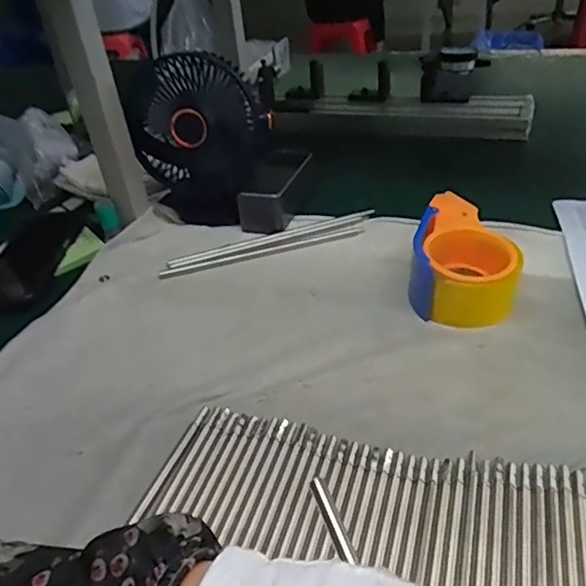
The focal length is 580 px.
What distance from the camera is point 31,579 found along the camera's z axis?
0.22m

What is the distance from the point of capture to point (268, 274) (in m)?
0.60

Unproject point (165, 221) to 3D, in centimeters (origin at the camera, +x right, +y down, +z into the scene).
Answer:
(-15.6, -8.7, 71.5)

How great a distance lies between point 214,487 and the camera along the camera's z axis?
0.39 metres

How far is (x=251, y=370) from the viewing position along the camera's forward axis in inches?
19.44

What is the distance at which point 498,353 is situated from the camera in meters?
0.47

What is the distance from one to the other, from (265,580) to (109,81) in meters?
0.55

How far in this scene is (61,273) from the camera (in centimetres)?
65.4

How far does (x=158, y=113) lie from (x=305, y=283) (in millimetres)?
280

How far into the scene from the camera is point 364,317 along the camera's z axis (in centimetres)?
52.7

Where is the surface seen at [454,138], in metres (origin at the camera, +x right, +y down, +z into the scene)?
(0.228, -0.219, 0.825)

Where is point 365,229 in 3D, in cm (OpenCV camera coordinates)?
(8.4, -7.3, 67.1)

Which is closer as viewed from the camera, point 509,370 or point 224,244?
point 509,370

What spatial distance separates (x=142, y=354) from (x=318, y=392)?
164mm

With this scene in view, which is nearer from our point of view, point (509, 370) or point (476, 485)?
point (476, 485)

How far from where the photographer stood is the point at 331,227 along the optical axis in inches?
26.34

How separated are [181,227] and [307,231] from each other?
0.16m

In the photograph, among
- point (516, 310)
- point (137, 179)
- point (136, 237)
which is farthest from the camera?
point (137, 179)

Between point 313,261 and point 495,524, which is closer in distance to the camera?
point 495,524

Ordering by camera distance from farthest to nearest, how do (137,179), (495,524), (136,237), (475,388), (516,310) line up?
1. (137,179)
2. (136,237)
3. (516,310)
4. (475,388)
5. (495,524)

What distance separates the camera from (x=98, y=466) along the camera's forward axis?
430 millimetres

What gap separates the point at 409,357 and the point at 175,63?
395mm
